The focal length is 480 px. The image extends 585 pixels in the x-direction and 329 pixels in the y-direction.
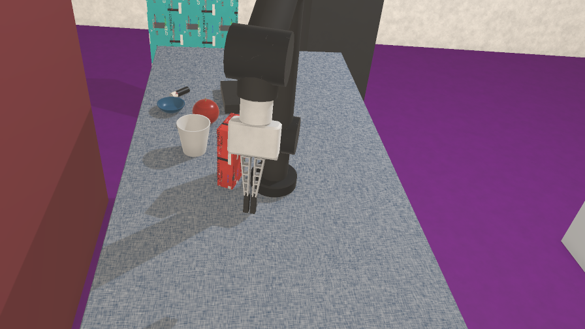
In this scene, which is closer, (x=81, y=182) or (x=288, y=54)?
(x=288, y=54)

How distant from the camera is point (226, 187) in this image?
1.23 m

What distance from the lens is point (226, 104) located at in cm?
150.1

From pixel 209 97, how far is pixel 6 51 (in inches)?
23.10

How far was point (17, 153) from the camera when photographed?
1.30 metres

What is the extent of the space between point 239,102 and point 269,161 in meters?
0.41

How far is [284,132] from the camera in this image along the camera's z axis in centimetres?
111.9

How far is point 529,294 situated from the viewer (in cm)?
208.6

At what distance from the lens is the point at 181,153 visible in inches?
52.38

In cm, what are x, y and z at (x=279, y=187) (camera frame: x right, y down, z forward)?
(-3.3, 5.8, 119.5)

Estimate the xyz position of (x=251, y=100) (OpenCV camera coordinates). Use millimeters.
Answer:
(-68, -106, 800)

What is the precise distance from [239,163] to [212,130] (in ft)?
0.83

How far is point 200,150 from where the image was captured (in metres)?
1.31

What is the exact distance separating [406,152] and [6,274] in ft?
7.27

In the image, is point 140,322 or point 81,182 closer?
point 140,322

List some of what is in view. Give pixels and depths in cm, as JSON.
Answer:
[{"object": "battery", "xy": [180, 92], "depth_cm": 156.8}, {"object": "cup", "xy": [193, 139], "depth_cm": 127.5}]

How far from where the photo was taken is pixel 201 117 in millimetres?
1326

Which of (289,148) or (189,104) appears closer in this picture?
(289,148)
